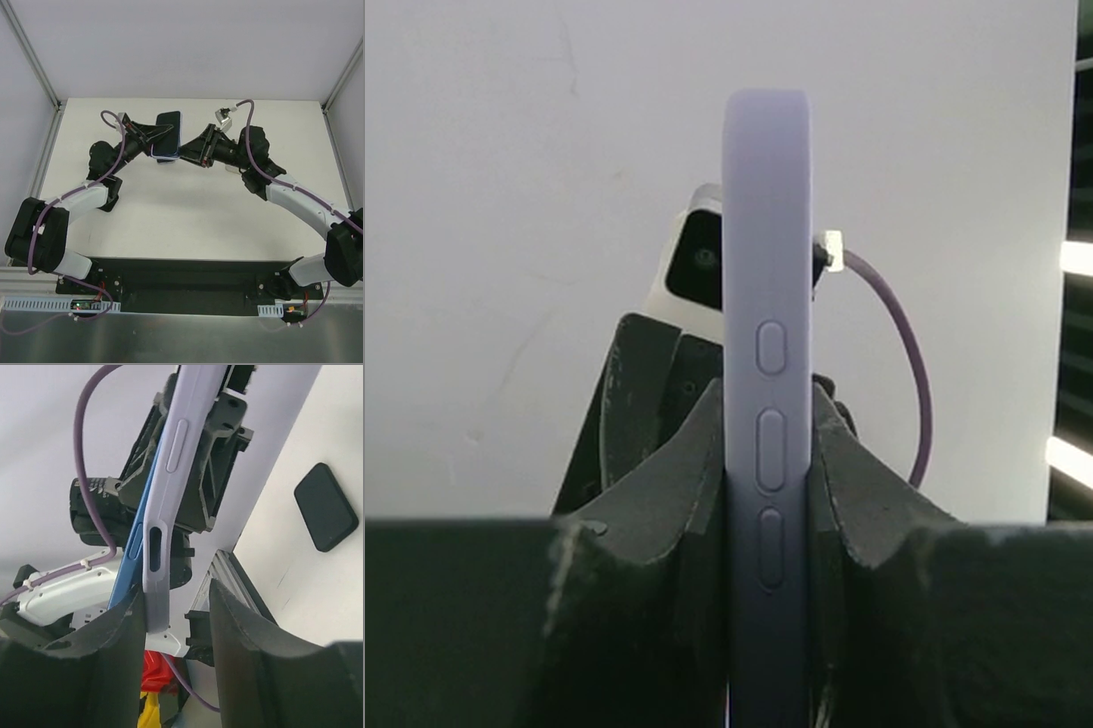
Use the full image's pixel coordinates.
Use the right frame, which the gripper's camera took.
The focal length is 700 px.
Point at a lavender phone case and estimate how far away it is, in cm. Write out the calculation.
Location: (769, 213)
Edge pixels: (724, 408), (811, 408)
Size in pixels = 811 − 724 = 87 px
True size ≈ 1.1 cm
Distance from the camera = focal length × true size ÷ size in pixels = 700 × 1.1 ÷ 87 = 8.9 cm
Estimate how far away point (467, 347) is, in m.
0.747
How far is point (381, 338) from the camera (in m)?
0.722
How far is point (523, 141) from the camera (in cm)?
72.5
